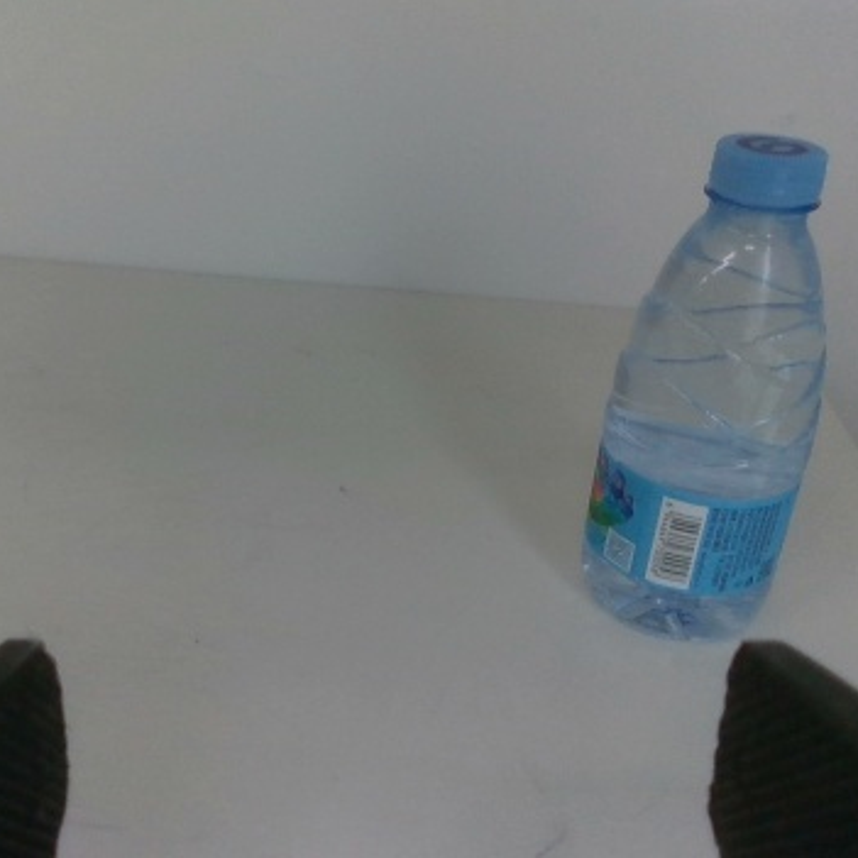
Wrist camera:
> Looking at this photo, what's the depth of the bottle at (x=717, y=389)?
0.345 metres
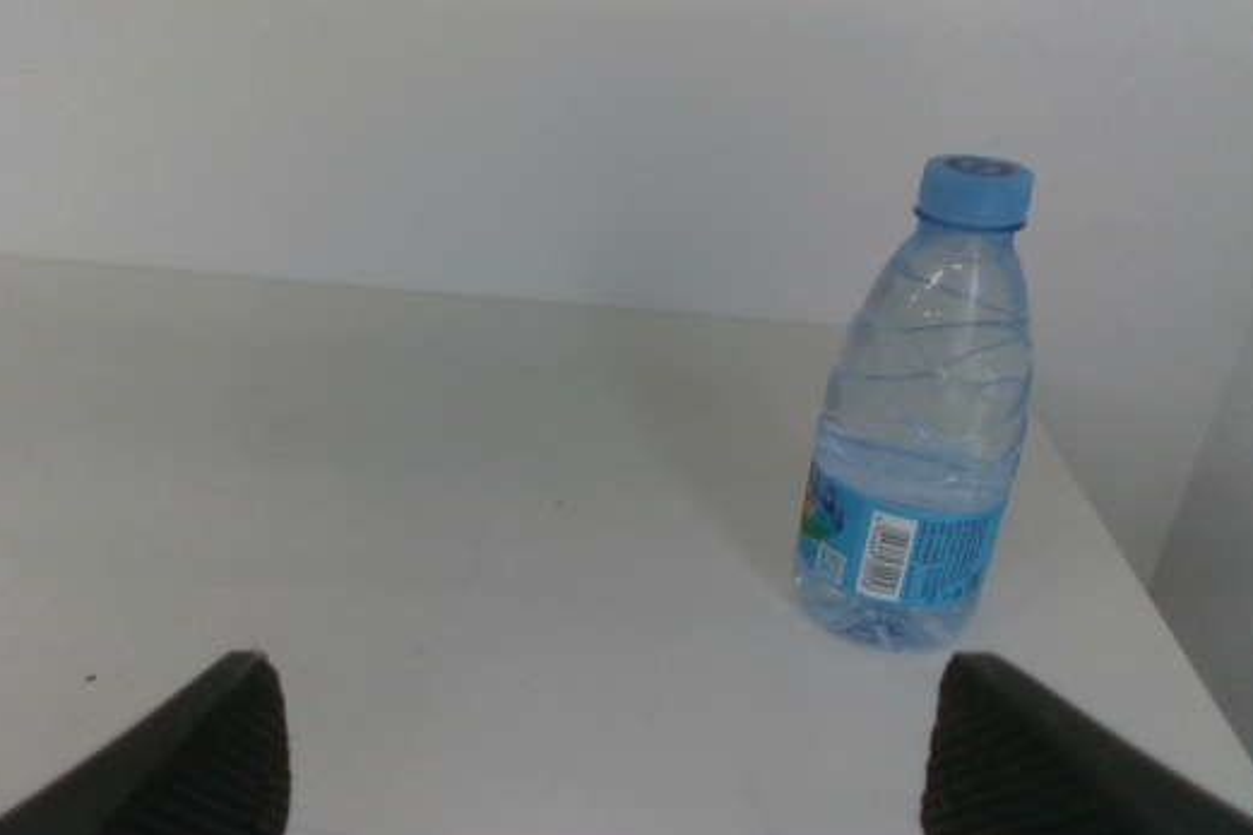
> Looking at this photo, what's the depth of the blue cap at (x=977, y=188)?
0.317 metres
